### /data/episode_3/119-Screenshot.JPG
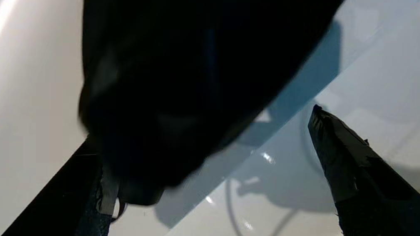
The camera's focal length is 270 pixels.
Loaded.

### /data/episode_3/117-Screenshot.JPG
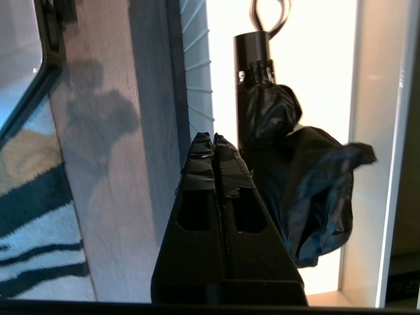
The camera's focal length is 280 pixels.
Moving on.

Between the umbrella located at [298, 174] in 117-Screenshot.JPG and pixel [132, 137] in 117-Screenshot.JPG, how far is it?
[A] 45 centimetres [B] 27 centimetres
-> A
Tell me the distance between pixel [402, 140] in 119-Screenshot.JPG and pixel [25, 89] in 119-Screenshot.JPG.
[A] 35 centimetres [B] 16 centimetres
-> A
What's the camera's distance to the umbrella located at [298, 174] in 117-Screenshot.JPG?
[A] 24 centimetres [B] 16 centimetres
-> A
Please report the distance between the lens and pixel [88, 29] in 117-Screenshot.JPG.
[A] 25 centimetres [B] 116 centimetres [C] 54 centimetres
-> C
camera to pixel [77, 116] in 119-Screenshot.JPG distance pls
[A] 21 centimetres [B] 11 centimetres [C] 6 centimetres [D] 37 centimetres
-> A
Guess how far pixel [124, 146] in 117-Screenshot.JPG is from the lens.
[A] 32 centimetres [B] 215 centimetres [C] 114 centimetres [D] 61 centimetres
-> D
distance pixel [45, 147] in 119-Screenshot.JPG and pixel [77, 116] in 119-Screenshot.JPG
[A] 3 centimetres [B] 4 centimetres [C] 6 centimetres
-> B
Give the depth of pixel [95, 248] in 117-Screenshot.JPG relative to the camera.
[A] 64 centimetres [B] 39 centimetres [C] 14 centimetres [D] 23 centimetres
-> A
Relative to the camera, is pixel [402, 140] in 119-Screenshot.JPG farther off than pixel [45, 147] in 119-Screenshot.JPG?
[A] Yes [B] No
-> A
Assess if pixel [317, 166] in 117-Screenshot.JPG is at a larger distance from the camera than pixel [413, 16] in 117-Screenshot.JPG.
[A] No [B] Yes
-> A
